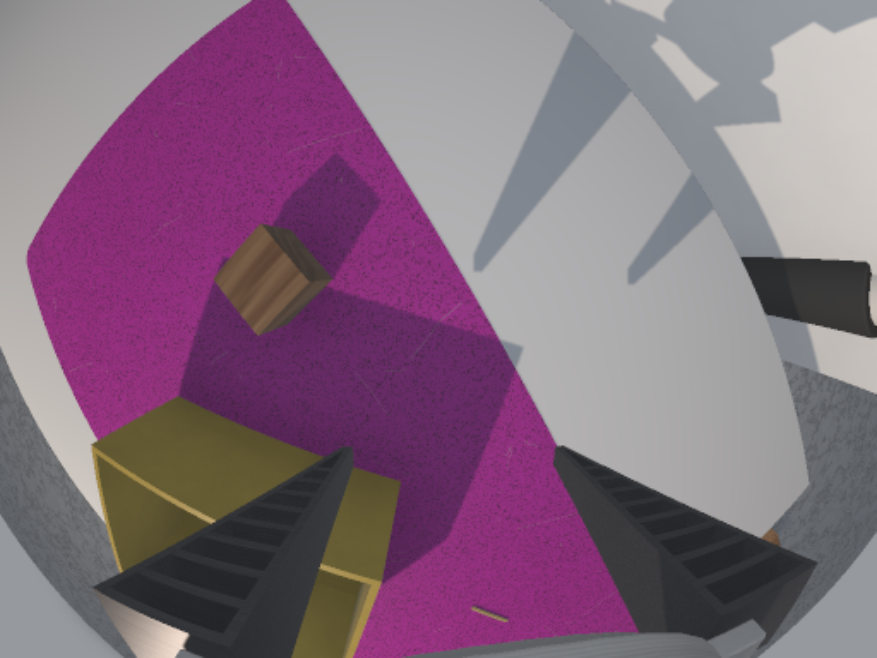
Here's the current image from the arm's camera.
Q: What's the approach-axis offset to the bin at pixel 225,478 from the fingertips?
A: around 1.8 cm
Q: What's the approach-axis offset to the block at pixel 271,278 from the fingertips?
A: around 3.0 cm
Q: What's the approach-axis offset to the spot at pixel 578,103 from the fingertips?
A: around 5.8 cm
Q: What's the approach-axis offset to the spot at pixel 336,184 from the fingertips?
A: around 6.4 cm
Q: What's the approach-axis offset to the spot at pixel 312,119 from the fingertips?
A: around 6.3 cm
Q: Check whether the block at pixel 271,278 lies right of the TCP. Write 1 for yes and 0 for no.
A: 0
